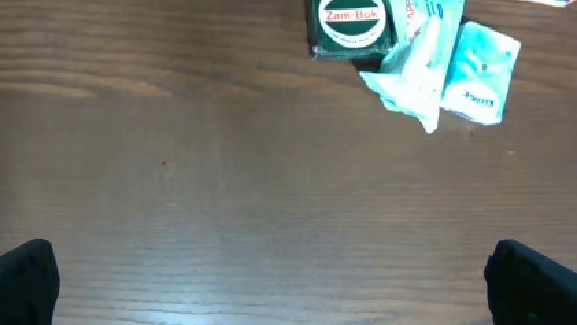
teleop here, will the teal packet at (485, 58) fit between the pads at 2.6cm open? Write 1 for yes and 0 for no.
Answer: 0
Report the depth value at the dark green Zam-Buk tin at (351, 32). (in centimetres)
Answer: ~36.0cm.
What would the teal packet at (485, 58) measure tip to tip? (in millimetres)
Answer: ~77mm.
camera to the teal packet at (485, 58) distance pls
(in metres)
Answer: ~0.362m.
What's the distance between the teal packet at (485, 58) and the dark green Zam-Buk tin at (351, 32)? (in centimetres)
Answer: ~11.2cm.
